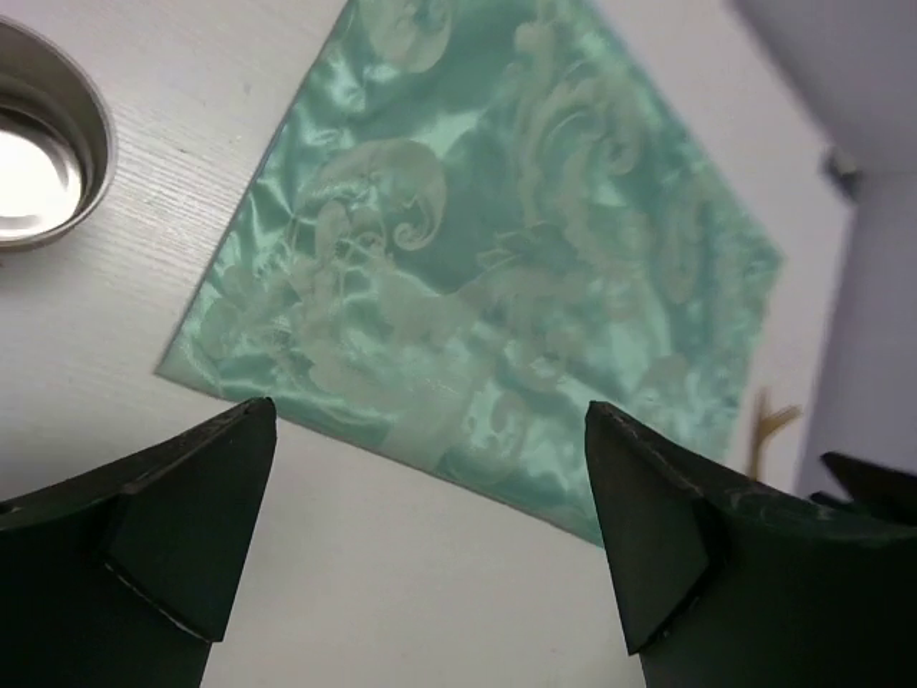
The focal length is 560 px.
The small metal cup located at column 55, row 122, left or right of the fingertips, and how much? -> left 0.176 m
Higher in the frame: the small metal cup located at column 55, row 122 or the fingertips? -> the small metal cup located at column 55, row 122
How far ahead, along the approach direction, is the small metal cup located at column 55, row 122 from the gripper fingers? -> approximately 0.159 m
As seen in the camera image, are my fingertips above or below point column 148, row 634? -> above
